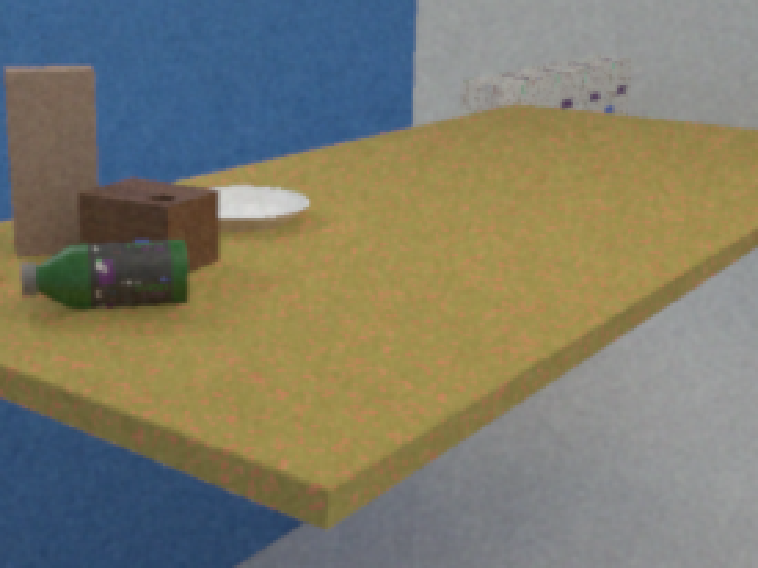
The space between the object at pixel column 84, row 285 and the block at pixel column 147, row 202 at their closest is 3.7 centimeters.
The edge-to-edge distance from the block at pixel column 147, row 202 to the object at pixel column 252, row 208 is 8.1 centimeters.
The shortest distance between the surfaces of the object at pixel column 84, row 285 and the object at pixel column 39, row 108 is 15.6 centimeters.
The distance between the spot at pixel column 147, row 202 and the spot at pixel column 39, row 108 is 16.1 centimeters.
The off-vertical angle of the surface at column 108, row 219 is 0°.
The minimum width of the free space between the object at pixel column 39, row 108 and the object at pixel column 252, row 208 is 11.1 centimeters.
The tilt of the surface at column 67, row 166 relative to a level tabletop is 90°.
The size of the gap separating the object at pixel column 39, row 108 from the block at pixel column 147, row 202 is 1.4 centimeters.
